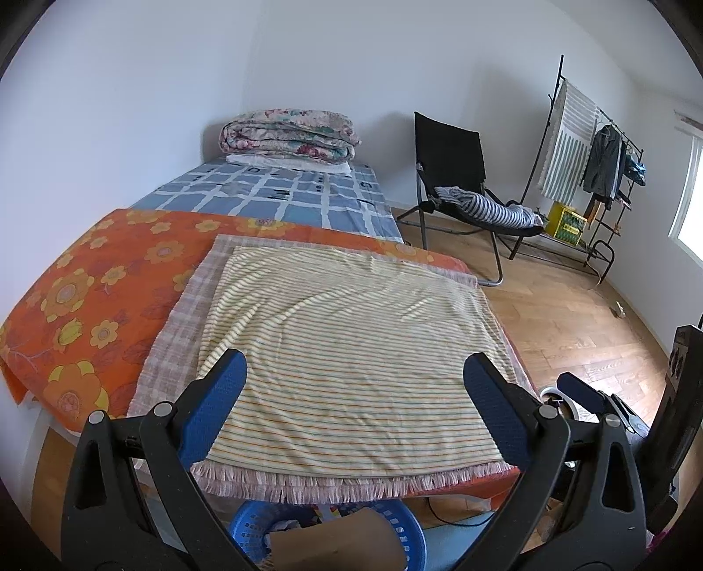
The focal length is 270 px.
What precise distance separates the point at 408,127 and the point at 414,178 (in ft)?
1.273

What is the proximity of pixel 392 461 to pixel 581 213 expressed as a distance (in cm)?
250.6

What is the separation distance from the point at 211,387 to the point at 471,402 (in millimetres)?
401

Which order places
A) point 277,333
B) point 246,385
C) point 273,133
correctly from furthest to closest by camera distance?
point 273,133
point 277,333
point 246,385

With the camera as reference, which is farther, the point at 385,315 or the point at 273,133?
the point at 273,133

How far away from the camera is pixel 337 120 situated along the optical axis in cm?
119.6

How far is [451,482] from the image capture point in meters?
0.261

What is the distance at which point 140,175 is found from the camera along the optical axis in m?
0.754

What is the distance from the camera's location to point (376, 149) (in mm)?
1774

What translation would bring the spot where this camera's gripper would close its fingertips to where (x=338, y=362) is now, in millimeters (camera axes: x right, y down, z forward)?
(-21, 91, 257)

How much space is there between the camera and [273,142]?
4.085 feet

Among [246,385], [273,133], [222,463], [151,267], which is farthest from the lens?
[273,133]

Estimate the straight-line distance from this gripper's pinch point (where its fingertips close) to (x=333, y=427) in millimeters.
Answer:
231

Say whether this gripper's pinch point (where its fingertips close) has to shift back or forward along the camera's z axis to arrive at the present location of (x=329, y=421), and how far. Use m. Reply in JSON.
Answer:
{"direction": "forward", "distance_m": 0.177}

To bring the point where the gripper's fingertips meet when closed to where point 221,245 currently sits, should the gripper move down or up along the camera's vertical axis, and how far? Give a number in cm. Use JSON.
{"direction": "up", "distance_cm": 10.6}

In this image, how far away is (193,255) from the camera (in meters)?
0.529

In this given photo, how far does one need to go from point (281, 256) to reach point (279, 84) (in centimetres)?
162.1

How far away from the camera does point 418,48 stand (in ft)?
4.413

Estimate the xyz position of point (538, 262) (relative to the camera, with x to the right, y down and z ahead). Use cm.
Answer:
(151.3, -11.8, 183.7)

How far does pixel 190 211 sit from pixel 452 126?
1732mm

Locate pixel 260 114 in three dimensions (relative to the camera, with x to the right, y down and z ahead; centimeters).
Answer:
(-47.0, -82.9, 114.4)

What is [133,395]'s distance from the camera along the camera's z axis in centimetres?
25.1

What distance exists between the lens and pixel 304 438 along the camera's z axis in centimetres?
28.1

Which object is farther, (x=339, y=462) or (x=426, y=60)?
(x=426, y=60)

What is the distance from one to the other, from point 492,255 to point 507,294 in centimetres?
46.6

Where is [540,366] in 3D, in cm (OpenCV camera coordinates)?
(78.9, 37.4, 89.9)

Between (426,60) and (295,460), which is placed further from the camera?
(426,60)
